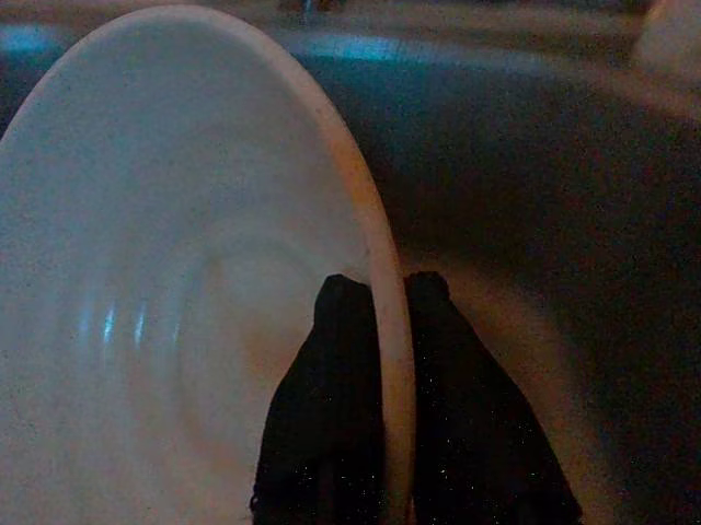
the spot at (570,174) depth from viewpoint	25 centimetres
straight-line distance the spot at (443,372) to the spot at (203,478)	11 centimetres
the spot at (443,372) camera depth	6 centimetres
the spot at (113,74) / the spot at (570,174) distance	23 centimetres
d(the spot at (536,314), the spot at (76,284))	26 centimetres
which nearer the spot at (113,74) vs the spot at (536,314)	the spot at (113,74)
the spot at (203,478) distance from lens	14 centimetres
